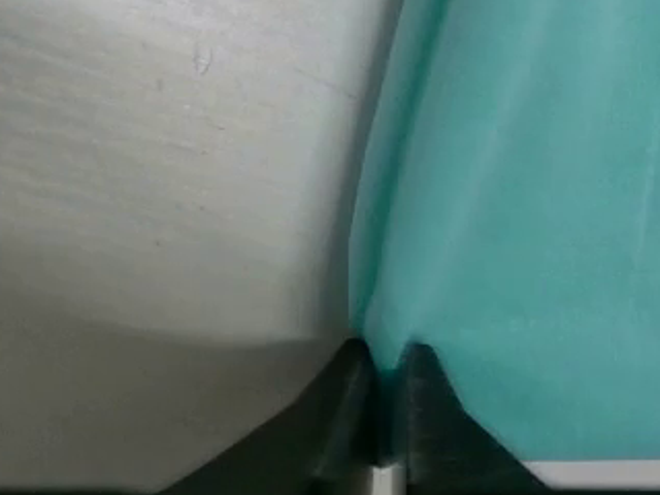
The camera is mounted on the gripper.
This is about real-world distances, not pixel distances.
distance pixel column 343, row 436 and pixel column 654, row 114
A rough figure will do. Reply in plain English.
I get 9 centimetres.
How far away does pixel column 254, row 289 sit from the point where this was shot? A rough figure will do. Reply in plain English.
Its depth is about 14 centimetres.
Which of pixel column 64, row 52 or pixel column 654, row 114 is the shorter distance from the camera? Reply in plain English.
Pixel column 64, row 52, by the look of it.
